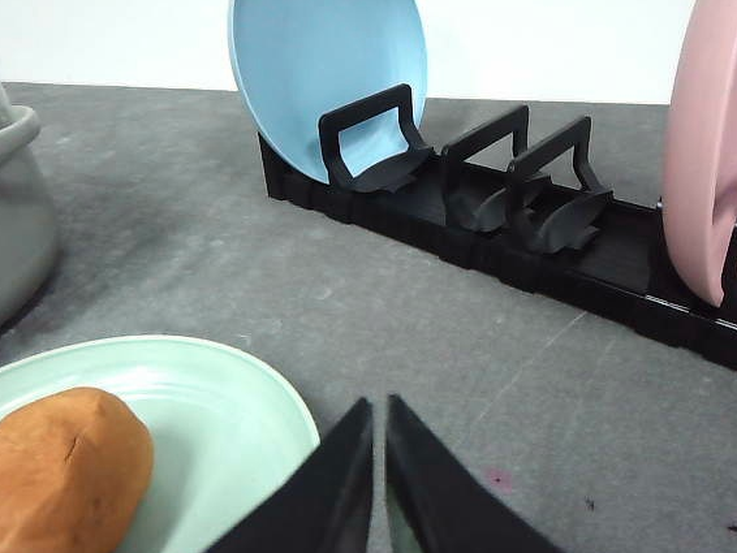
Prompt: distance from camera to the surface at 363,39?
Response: 49.7 cm

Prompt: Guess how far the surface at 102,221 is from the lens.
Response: 47.9 cm

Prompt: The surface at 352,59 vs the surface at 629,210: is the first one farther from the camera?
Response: Yes

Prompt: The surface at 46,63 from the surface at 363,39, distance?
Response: 58.6 cm

